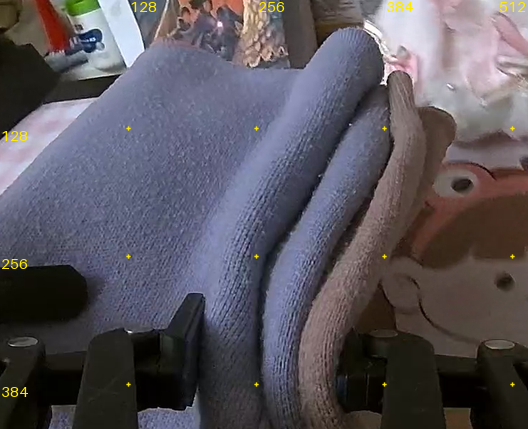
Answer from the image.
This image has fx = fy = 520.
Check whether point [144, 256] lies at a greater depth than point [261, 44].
no

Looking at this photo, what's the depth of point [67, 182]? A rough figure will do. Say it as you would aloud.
eighteen centimetres

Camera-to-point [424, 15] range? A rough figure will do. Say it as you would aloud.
thirty-one centimetres

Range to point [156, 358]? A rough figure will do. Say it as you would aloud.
ten centimetres

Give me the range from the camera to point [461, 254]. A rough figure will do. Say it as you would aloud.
twenty-eight centimetres

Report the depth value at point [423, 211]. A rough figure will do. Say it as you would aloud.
thirty-one centimetres

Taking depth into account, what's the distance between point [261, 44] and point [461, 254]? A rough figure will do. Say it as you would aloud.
twenty-four centimetres

